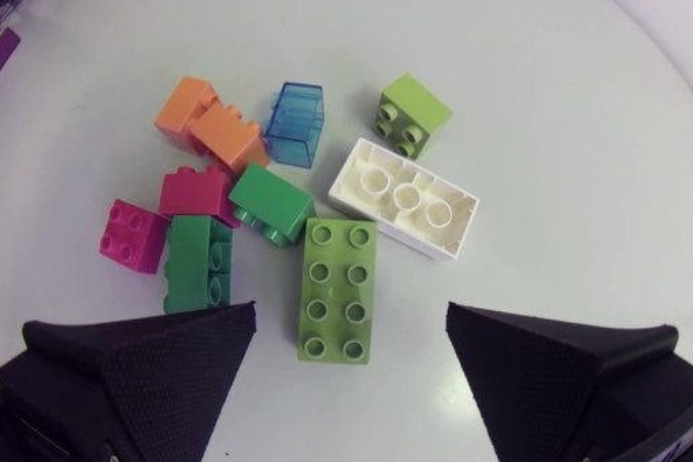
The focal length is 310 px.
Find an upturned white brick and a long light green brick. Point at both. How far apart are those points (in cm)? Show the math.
Upturned white brick: pixel (406, 196), depth ≈ 14.2 cm
Long light green brick: pixel (337, 289), depth ≈ 12.9 cm
Difference across the image ≈ 5.1 cm
Depth difference = 14.2 − 12.9 = 1.3 cm
Distance = √(difference across the image² + depth difference²) = √(5.1² + 1.3²) = 5.3 cm
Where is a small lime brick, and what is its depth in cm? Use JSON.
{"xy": [414, 111], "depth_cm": 13.5}
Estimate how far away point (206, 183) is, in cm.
12.3
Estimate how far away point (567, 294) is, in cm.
15.6
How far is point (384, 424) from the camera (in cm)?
13.8
